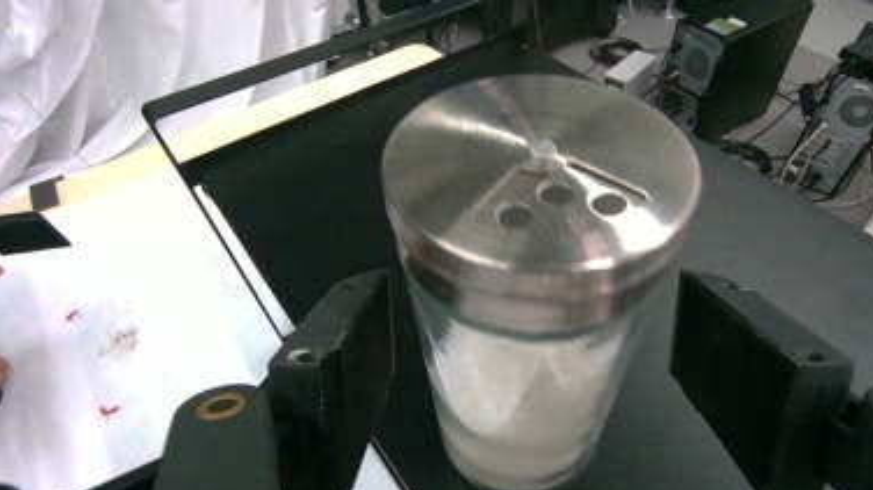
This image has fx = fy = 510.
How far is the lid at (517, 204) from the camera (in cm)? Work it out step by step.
Real size ≈ 4.3 cm
Endpoints: (386, 204), (693, 204)
Size in pixels = 693 - 386 = 307 px
Depth = focal length × real size / size in pixels = 510 × 4.3 / 307 = 7.1 cm
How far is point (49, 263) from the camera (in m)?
0.401
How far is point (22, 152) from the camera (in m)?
1.350
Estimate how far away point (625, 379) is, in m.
0.165
